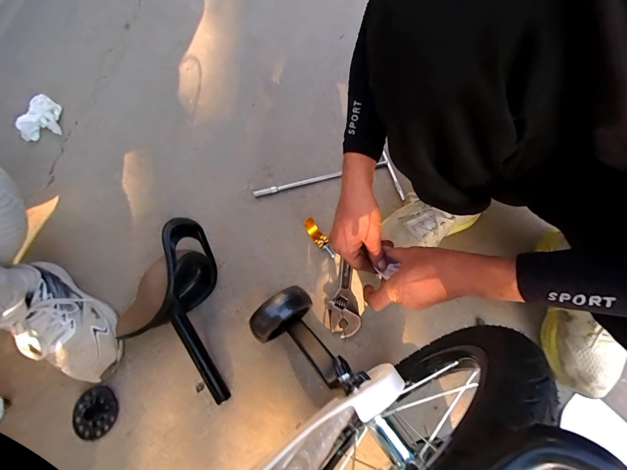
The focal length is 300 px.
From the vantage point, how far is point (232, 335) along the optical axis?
0.51 m

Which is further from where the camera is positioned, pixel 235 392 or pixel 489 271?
pixel 235 392

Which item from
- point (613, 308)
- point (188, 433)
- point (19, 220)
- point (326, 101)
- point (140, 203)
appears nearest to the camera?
point (613, 308)

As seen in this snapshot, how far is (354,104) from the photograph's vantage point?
0.40m

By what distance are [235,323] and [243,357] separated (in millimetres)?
59

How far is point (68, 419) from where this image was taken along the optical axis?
46.9 centimetres

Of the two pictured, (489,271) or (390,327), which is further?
(390,327)

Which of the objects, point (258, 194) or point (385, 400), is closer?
point (385, 400)

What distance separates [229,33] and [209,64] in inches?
4.70

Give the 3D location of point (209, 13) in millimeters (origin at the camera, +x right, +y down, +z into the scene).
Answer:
(-294, -624, 835)

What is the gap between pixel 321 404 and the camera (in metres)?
0.47

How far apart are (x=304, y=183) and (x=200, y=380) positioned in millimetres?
410

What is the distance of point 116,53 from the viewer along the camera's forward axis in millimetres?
789

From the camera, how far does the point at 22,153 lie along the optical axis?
596 millimetres

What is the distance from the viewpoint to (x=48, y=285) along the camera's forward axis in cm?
46.2

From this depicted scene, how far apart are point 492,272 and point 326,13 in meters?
0.85

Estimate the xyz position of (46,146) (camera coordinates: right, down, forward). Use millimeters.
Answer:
(-566, -188, 625)

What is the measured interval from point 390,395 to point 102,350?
1.455 ft

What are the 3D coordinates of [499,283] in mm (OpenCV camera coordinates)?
(195, 51, 310)

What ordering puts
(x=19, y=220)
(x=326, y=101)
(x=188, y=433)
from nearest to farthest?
(x=19, y=220) → (x=188, y=433) → (x=326, y=101)

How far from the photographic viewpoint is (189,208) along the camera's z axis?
1.985 ft

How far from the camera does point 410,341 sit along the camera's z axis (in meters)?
0.51

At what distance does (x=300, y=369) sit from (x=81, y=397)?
13.96 inches
